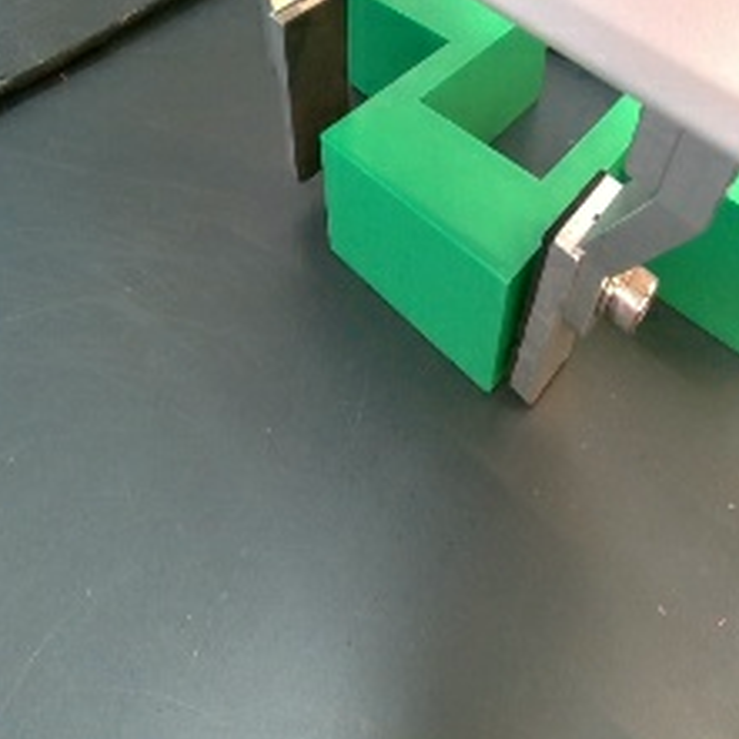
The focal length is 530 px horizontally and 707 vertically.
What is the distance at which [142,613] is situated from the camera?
0.110 m

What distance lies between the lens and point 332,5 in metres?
0.147

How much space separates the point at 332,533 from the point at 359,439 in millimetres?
19

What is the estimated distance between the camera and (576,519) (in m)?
0.117

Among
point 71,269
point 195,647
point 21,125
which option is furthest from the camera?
point 21,125

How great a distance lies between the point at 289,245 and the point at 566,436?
0.299 ft

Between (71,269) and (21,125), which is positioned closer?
(71,269)

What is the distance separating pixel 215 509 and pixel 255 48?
0.541 ft

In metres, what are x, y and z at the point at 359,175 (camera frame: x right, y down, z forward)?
(-0.002, -0.037, 0.132)

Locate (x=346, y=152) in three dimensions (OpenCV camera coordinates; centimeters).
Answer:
(-0.6, -4.2, 13.3)

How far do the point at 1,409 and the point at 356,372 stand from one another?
0.301 ft

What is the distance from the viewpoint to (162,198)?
176mm

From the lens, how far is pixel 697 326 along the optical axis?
0.142 meters

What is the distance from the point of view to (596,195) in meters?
0.110

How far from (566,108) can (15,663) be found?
0.208 metres

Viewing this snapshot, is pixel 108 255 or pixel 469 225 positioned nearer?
pixel 469 225

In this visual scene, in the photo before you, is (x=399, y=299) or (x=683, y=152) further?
(x=399, y=299)

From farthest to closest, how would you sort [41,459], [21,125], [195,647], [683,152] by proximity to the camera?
[21,125], [41,459], [195,647], [683,152]

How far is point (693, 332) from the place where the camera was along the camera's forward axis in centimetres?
14.1

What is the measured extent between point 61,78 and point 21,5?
0.88 inches

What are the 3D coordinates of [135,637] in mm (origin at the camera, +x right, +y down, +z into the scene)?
(-48, 41, 108)

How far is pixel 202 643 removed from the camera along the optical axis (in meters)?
0.107

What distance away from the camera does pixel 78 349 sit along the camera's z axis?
0.476ft
